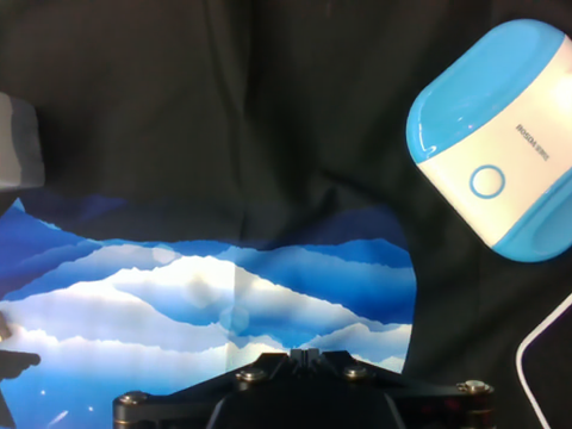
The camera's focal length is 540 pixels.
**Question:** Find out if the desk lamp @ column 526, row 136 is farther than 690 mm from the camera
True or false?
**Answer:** false

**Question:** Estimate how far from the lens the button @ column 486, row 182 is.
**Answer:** Depth: 414 mm.

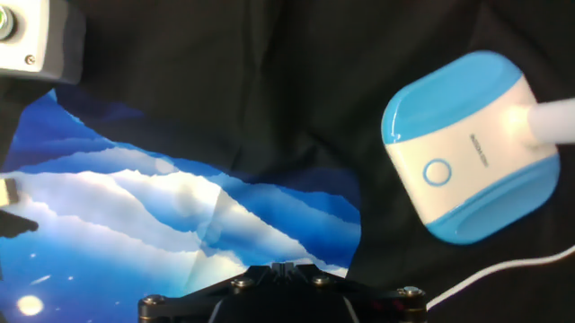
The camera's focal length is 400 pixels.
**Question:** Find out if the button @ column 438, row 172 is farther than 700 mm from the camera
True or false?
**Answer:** false

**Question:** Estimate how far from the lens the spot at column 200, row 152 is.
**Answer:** Depth: 402 mm.

